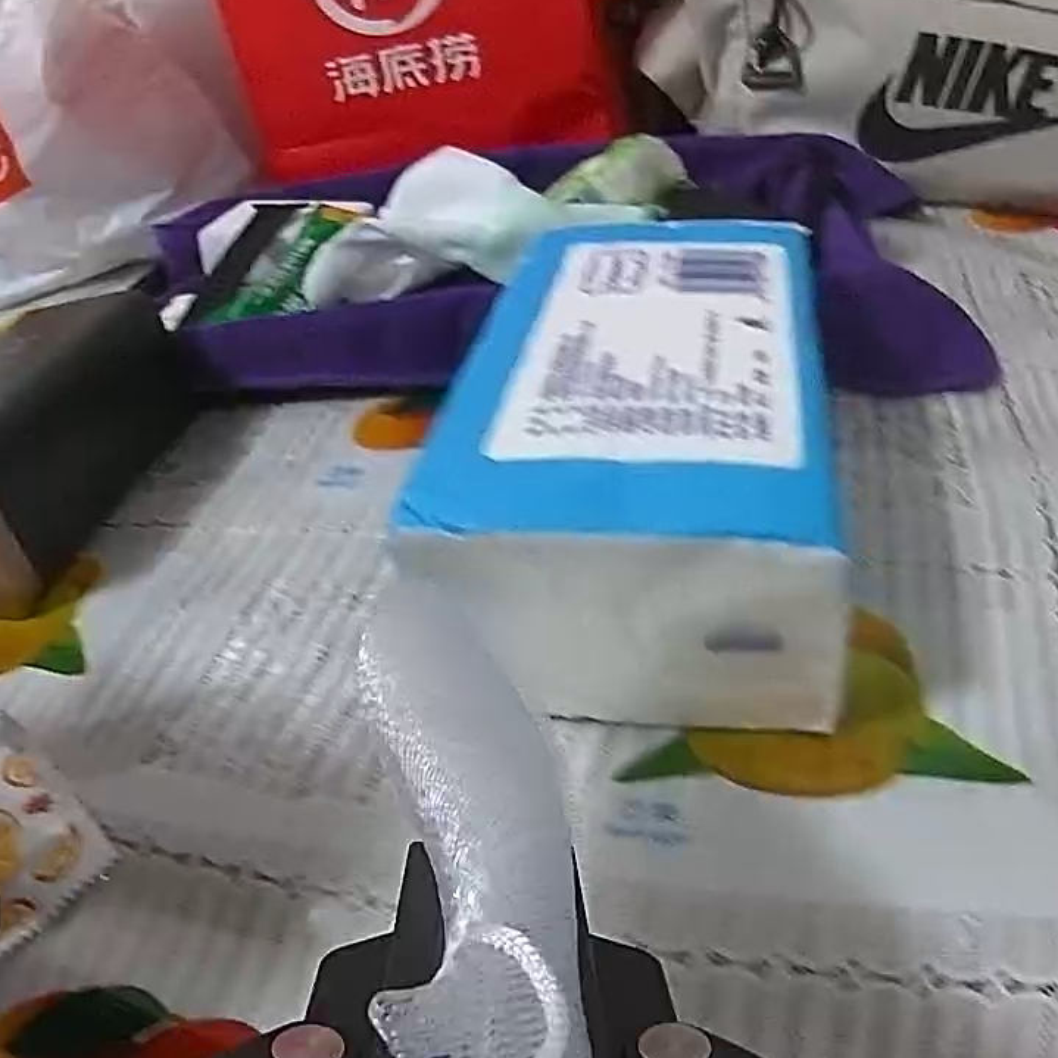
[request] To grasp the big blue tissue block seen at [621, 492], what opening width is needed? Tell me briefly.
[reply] Maybe 0.085 m.
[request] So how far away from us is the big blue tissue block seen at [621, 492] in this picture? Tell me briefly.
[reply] I'd estimate 0.168 m.
